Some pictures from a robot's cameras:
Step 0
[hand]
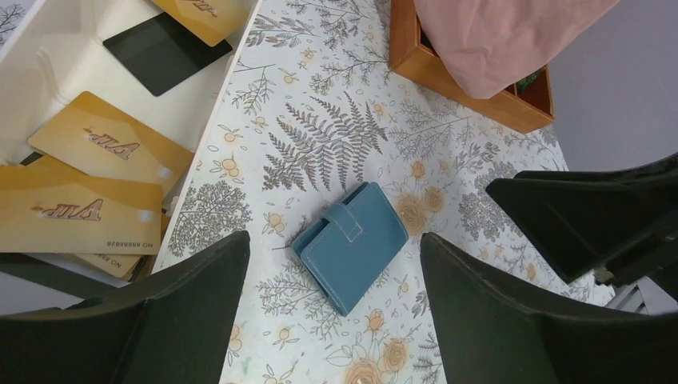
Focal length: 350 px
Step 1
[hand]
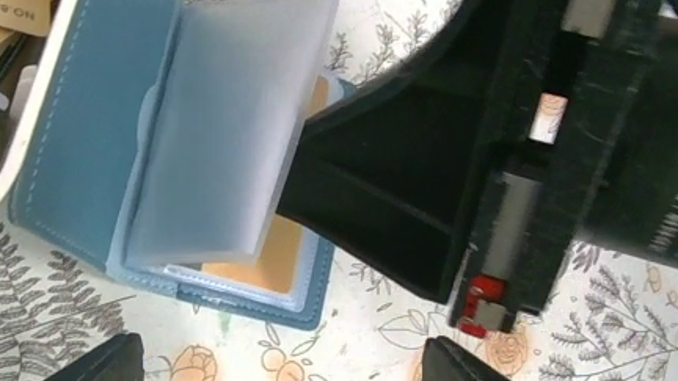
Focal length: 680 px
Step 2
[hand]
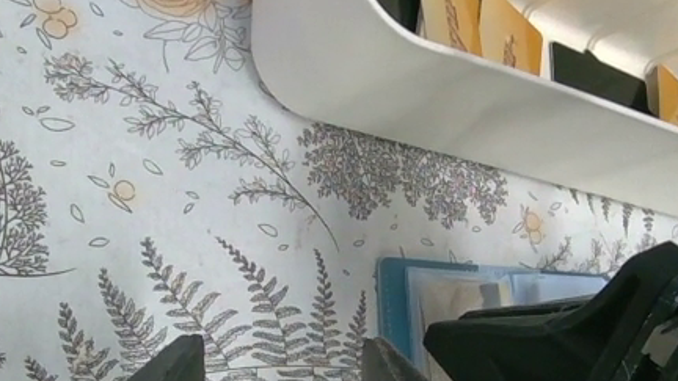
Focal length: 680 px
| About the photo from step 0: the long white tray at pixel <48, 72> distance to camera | 8.4 inches. |
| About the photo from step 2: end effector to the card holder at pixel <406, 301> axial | 3.8 inches. |
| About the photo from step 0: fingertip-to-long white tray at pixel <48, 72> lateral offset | Left 7.2 inches. |
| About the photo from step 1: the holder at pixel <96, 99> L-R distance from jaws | Left 1.9 inches. |
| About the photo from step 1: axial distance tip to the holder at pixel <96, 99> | 2.5 inches. |
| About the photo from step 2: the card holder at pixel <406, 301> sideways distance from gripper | Right 2.0 inches. |
